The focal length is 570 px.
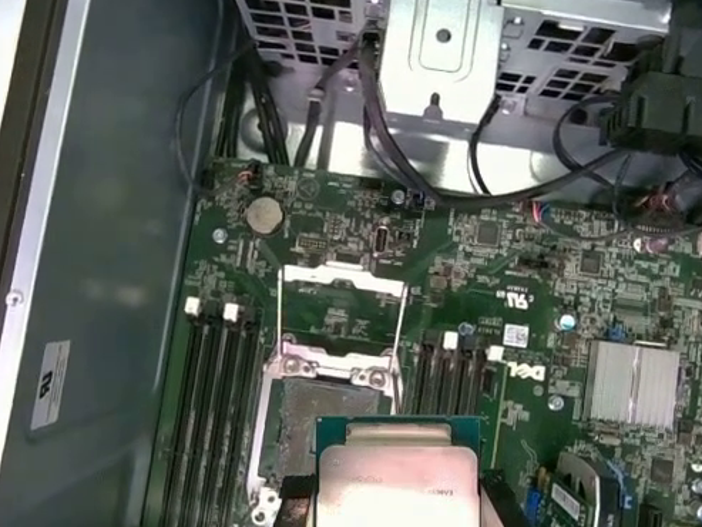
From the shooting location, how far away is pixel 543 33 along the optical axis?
25.4cm

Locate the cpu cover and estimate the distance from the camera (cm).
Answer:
[339,275], 31.1 cm

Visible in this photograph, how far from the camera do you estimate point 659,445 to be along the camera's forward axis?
0.297 m

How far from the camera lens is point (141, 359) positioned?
279 millimetres

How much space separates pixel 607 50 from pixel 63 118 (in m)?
0.230

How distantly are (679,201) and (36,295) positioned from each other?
0.306 meters

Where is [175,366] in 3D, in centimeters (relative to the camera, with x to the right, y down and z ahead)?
(-9.5, 5.6, 30.9)

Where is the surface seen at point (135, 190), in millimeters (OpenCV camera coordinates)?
(-90, -31, 238)

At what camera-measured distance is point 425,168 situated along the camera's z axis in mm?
329

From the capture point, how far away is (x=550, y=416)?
11.81 inches

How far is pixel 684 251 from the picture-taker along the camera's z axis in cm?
30.6

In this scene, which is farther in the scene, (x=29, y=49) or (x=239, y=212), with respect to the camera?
(x=239, y=212)

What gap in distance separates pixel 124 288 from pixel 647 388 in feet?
0.861

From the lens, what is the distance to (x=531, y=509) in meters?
0.290

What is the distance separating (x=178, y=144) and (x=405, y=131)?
12.9 centimetres

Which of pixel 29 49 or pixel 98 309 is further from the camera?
pixel 98 309

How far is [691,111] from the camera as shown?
0.236 meters

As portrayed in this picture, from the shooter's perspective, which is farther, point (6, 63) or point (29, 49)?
point (6, 63)
